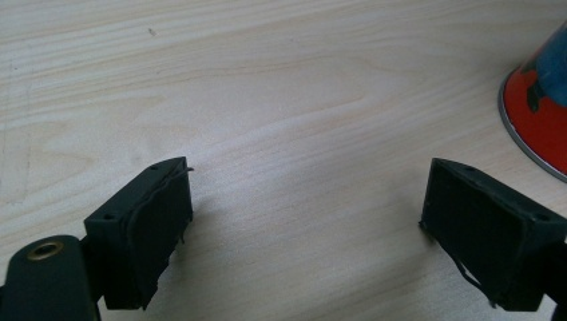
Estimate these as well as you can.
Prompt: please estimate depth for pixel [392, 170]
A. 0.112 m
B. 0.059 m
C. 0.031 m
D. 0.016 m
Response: A. 0.112 m

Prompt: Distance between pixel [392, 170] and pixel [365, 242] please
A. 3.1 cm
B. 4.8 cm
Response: A. 3.1 cm

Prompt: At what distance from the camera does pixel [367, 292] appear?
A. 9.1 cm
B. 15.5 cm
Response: A. 9.1 cm

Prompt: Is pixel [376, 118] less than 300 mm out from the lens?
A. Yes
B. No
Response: A. Yes

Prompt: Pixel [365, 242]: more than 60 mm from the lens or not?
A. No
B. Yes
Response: B. Yes

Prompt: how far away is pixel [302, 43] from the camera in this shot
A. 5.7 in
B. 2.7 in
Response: A. 5.7 in

